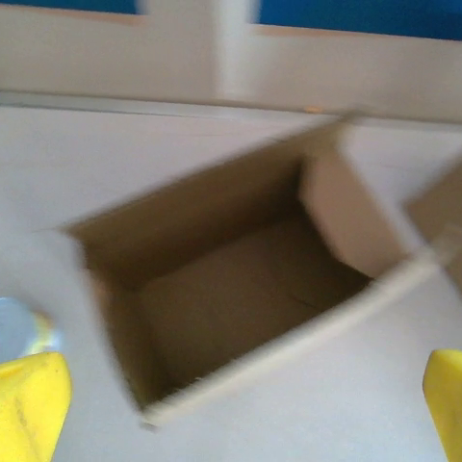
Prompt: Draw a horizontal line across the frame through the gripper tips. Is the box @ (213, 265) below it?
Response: No

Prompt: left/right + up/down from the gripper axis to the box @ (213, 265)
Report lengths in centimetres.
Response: Left 3.7 cm, then down 16.4 cm

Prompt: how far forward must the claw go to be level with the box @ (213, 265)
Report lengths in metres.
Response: 0.326 m

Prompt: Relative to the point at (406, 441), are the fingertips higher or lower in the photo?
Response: Higher

